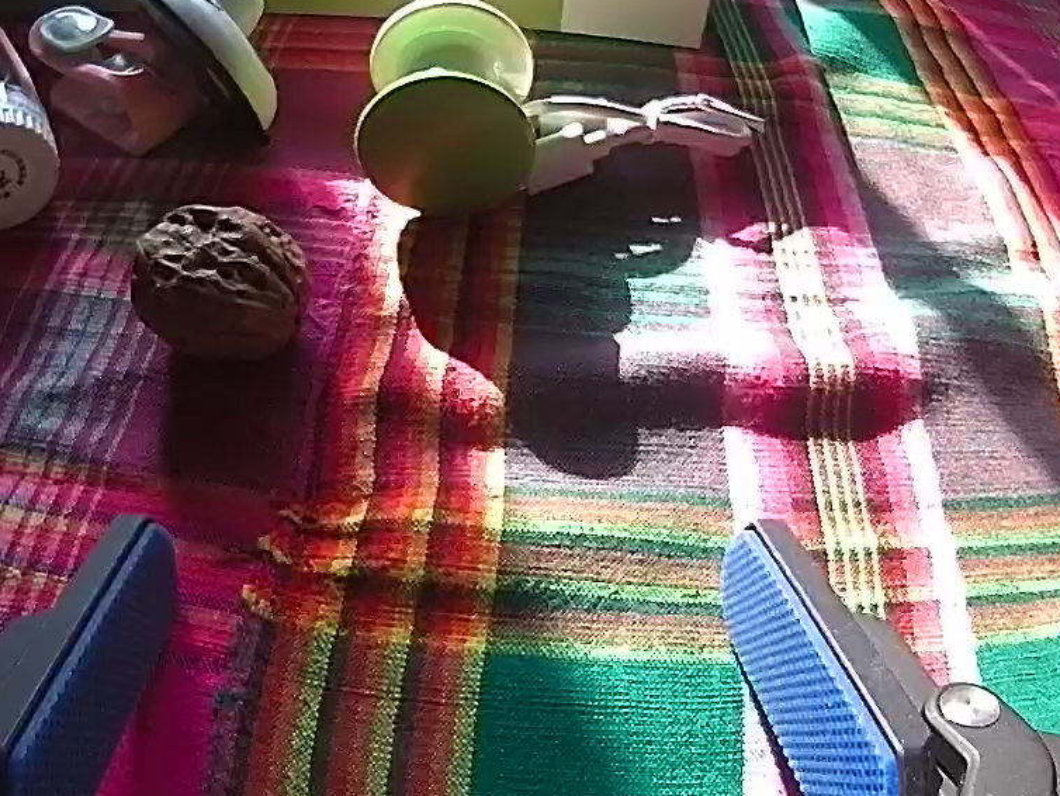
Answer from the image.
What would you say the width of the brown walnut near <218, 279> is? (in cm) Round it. 3
